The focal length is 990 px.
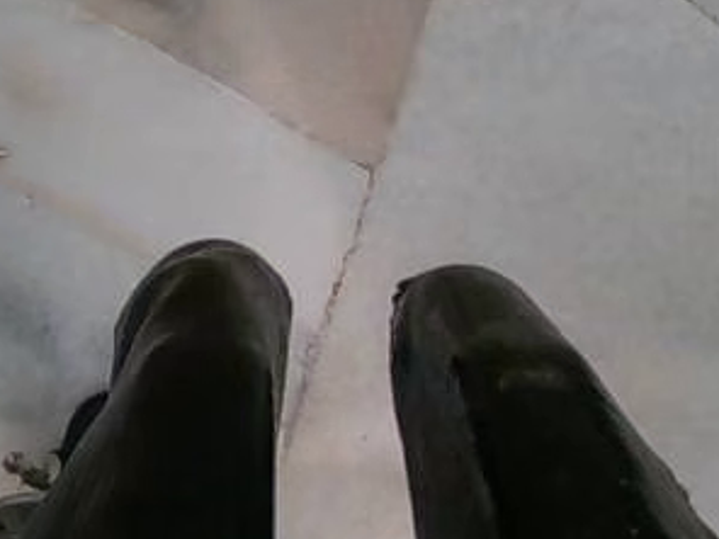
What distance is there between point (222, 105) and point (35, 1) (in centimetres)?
14.3

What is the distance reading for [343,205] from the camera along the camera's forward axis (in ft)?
2.20

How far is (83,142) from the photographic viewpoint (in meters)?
0.64

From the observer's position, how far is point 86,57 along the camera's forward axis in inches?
25.15

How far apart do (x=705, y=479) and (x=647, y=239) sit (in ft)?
0.57

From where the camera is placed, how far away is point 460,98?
2.241 feet

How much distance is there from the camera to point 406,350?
0.11 m

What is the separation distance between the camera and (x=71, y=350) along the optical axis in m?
0.64

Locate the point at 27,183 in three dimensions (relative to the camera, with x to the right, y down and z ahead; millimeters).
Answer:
(-222, -57, 632)

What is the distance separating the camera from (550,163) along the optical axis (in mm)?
695

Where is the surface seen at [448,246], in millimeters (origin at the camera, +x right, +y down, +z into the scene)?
(58, -16, 683)

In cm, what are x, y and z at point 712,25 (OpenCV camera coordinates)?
(24.9, -17.4, 71.8)

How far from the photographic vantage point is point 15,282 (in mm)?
631

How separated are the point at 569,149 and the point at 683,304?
0.450ft

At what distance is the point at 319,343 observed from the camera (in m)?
0.67
